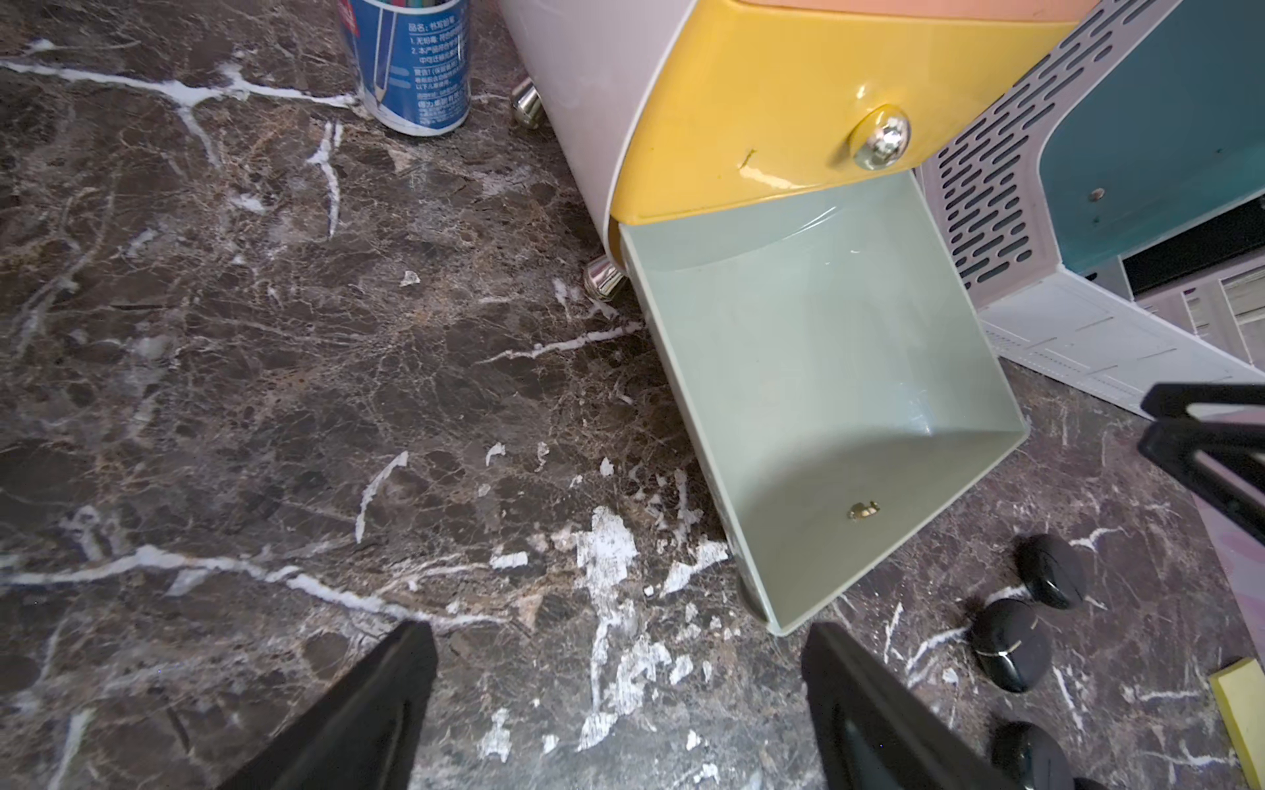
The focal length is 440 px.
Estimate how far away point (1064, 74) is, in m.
0.34
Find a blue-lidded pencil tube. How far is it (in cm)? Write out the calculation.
Position in the image: (406, 37)
Edges: (357, 68), (467, 67)
Apparent size = √((467 − 357)² + (68 − 67)²) = 110 px
Physical size ≈ 5.6 cm
Depth = focal length × physical size / apparent size = 440 × 5.6 / 110 = 22.4 cm
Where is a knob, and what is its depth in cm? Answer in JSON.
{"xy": [880, 135], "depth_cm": 17.8}
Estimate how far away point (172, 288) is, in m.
0.21
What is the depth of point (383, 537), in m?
0.20
